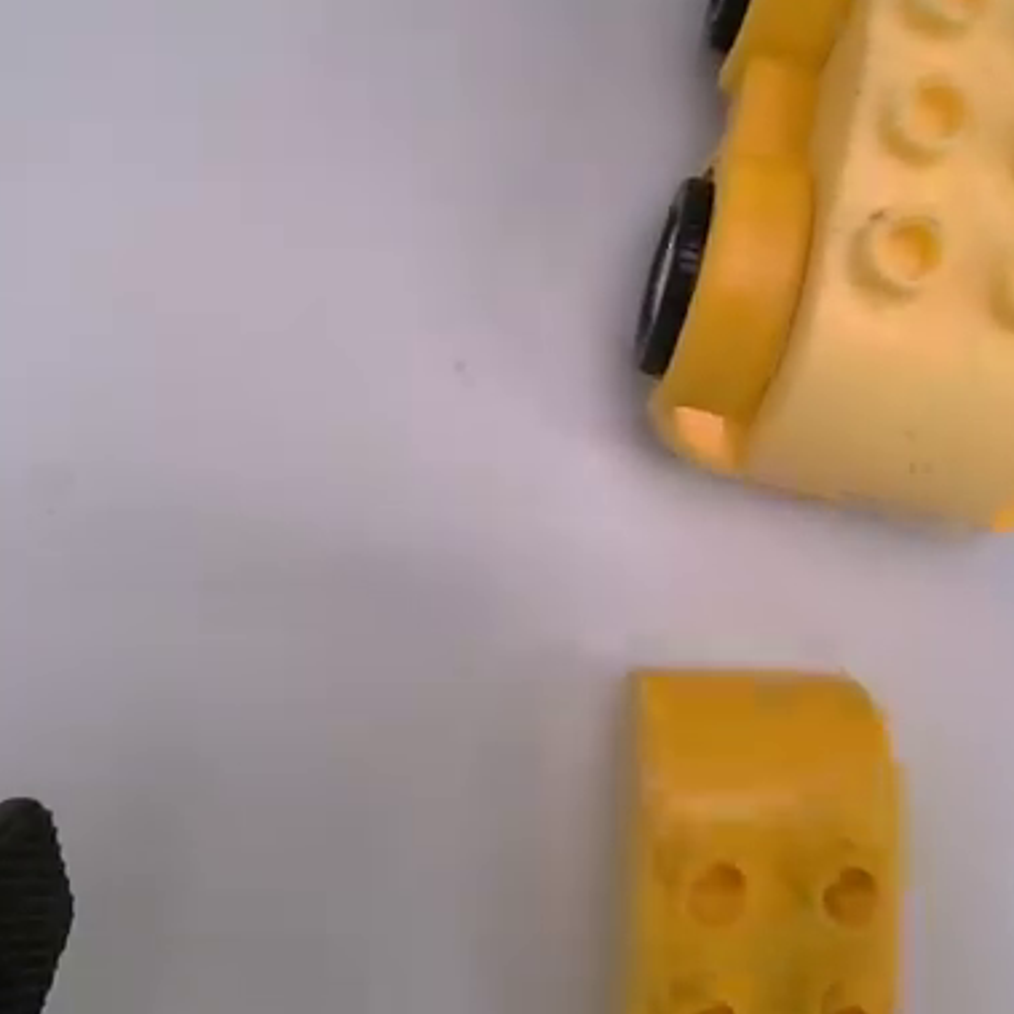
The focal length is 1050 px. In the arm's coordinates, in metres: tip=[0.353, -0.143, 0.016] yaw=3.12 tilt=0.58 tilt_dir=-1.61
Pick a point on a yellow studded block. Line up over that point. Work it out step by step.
Yellow studded block: at (910, 335)
Spot straight below the gripper: (565, 765)
Offset right in the image ≈ 0.038 m
Offset up in the image ≈ 0.052 m
Image right, in the arm's axes = (cos(yaw), sin(yaw)) = (cos(3.12), sin(3.12)) = (-1.000, 0.022)
Image up, in the arm's axes = (-sin(yaw), cos(yaw)) = (-0.022, -1.000)
Move = offset right × image right + offset up × image up = 0.038 × (-1.000, 0.022) + 0.052 × (-0.022, -1.000) = (-0.039, -0.051) m
Target = tip + move = (0.353, -0.143) + (-0.039, -0.051) = (0.314, -0.194) m
Distance to move = √((-0.039)² + (-0.051)²) = 0.064 m
Lined up to begin with (within 0.02 m)? 0.064 ≥ 0.02, so no
